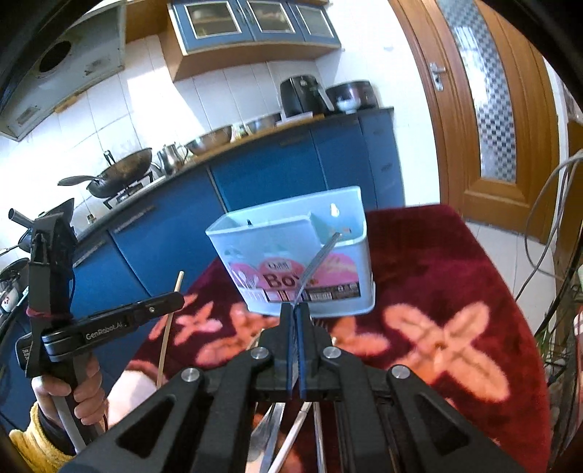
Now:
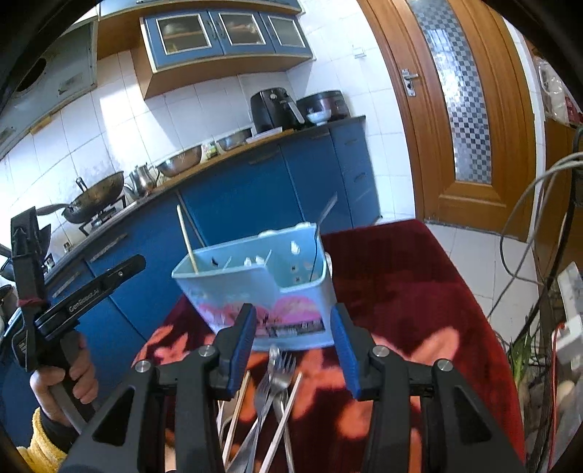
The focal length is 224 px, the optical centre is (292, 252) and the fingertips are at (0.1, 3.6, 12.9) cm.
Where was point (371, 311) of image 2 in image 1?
[404, 282]
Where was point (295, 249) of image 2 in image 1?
[335, 211]
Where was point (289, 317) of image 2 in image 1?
[327, 278]
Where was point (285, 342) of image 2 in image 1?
[319, 308]
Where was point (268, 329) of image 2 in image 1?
[302, 292]
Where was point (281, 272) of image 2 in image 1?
[320, 231]
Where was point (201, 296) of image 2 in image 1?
[235, 255]
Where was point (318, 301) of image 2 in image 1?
[357, 262]
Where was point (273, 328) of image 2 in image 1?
[307, 290]
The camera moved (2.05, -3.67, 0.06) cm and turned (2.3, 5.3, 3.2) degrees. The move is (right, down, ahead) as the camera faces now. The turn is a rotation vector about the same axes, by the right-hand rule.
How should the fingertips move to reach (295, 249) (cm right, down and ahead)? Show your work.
Match in image 1: (335, 211)
Lens distortion: small
Corrected for the turn = (335, 211) rotated by (-2.3, -5.3, -3.2) degrees = (312, 219)
Disparity in y = 219 - 249 = -30 px
Pixels from centre = 219 - 252 = -33 px
Depth = (focal length × move down - pixels from centre × move ahead) / disparity = (224 × (-3.67) - (-33) × 0.06) / (-30) = (-822.08 - (-1.98)) / (-30) = -820.1 / (-30) = 27.3 cm
Right of the camera = (x - centre x) × depth / focal length = (295 - 292) × 27.3 / 224 = 0.4 cm
Down from the camera = (y - centre y) × depth / focal length = (249 - 252) × 27.3 / 224 = -0.4 cm
Offset = (right, down, depth) - fingertips = (0.4, -0.4, 27.3) - (0.1, 3.6, 12.9) = (0.3, -4.0, 14.4) cm
Between the fingers? no
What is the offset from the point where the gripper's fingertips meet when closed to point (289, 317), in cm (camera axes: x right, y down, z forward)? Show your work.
Match in image 1: (327, 278)
Lens distortion: small
Corrected for the turn = (327, 278) rotated by (-2.3, -5.3, -3.2) degrees = (308, 285)
Disparity in y = 285 - 317 = -32 px
Pixels from centre = 285 - 252 = 33 px
Depth = (focal length × move down - pixels from centre × move ahead) / disparity = (224 × (-3.67) - 33 × 0.06) / (-32) = (-822.08 - 1.98) / (-32) = -824.06 / (-32) = 25.8 cm
Right of the camera ≈ -0.3 cm
Down from the camera ≈ 7.7 cm
Offset = (right, down, depth) - fingertips = (-0.3, 7.7, 25.8) - (0.1, 3.6, 12.9) = (-0.4, 4.1, 12.9) cm
Between the fingers? no
